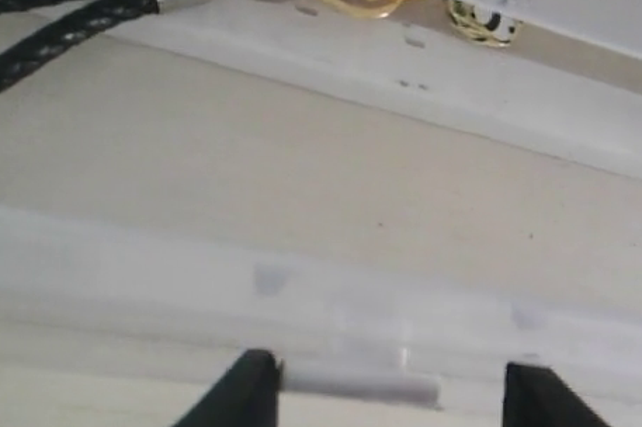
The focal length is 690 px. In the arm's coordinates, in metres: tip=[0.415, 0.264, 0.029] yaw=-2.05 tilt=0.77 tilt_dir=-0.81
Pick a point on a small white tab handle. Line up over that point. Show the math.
Small white tab handle: at (360, 388)
Spot straight below the gripper: (344, 417)
Offset right in the image ≈ 0.003 m
Offset up in the image ≈ 0.006 m
Image right, in the arm's axes = (cos(yaw), sin(yaw)) = (cos(-2.05), sin(-2.05)) = (-0.461, -0.887)
Image up, in the arm's axes = (-sin(yaw), cos(yaw)) = (0.887, -0.461)
Move = offset right × image right + offset up × image up = 0.003 × (-0.461, -0.887) + 0.006 × (0.887, -0.461) = (0.004, -0.005) m
New position = tip + move = (0.415, 0.264) + (0.004, -0.005) = (0.419, 0.259) m
Distance to move = √(0.004² + (-0.005)²) = 0.006 m
Lined up before moving (within 0.02 m)? 0.006 < 0.02, so yes
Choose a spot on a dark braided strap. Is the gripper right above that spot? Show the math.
Dark braided strap: at (69, 33)
Spot straight below the gripper: (344, 417)
Offset right in the image ≈ -0.069 m
Offset up in the image ≈ 0.080 m
Image right, in the arm's axes = (cos(yaw), sin(yaw)) = (cos(-2.05), sin(-2.05)) = (-0.461, -0.887)
Image up, in the arm's axes = (-sin(yaw), cos(yaw)) = (0.887, -0.461)
Move = offset right × image right + offset up × image up = -0.069 × (-0.461, -0.887) + 0.080 × (0.887, -0.461) = (0.103, 0.024) m
New position = tip + move = (0.415, 0.264) + (0.103, 0.024) = (0.518, 0.288) m
Distance to move = √(0.103² + 0.024²) = 0.106 m
Lined up (within 0.02 m)? 0.106 ≥ 0.02, so no
